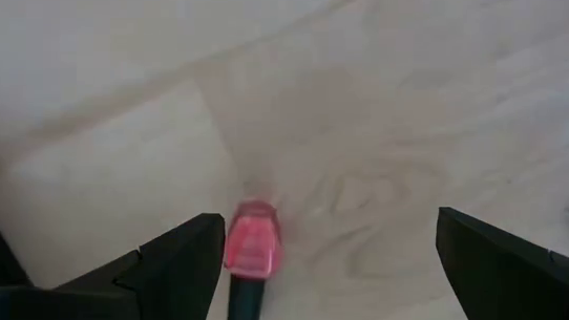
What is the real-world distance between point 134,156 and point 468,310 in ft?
0.47

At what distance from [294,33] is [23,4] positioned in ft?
0.38

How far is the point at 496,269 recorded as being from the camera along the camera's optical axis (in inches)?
2.99

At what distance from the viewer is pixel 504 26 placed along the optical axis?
0.437 feet

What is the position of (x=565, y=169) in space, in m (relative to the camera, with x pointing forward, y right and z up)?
(0.142, 0.123, -0.004)

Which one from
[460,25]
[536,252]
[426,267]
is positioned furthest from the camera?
[426,267]

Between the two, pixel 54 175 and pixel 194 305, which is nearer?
pixel 194 305

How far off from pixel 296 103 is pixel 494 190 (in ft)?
0.32

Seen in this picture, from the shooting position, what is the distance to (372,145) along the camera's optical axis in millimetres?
148

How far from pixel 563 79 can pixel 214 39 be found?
14.6 centimetres

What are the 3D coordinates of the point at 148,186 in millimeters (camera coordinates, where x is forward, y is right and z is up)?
(162, -64, -12)

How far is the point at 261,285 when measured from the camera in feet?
0.53

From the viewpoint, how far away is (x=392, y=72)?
14.1cm

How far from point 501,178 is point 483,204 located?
1.3 centimetres

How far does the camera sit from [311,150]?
15.1 cm

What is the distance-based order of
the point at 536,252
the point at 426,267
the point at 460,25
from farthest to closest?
the point at 426,267
the point at 460,25
the point at 536,252

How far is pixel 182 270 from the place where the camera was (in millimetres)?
76

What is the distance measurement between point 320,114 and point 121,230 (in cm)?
11.1

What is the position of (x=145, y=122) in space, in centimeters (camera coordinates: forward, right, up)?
(15.5, -6.2, 1.7)

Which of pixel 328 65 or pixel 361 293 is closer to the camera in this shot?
pixel 328 65

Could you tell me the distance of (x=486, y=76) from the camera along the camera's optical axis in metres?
0.14

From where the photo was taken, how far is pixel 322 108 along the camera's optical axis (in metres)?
0.15

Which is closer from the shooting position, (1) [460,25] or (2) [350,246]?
(1) [460,25]
